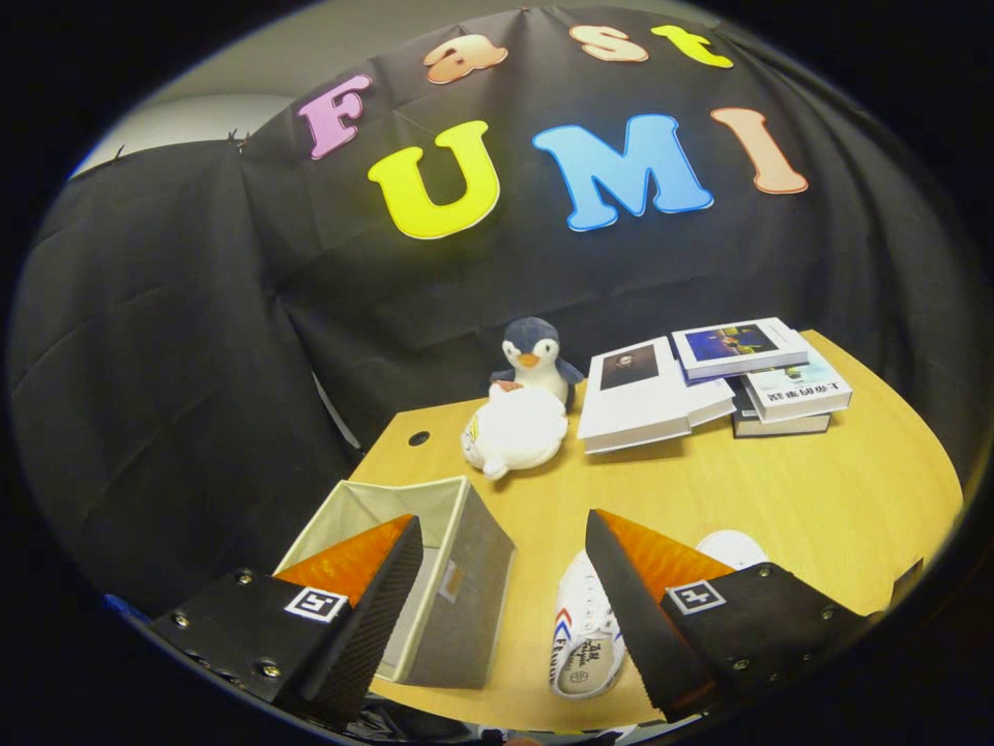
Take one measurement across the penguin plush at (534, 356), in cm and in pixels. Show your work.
Actual size: about 16.1 cm
Edges: (502, 344), (583, 376)
Size in pixels = sqrt((583 - 502)^2 + (376 - 344)^2) = 87 px
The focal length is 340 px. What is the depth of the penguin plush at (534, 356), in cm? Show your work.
Distance from the camera = focal length * actual size / size in pixels = 340 * 16.1 / 87 = 62.9 cm
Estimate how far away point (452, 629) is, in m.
0.219
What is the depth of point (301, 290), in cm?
87.3
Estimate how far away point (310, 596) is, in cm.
6.5
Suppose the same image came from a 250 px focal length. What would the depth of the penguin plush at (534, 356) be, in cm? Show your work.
Distance from the camera = focal length * actual size / size in pixels = 250 * 16.1 / 87 = 46.3 cm
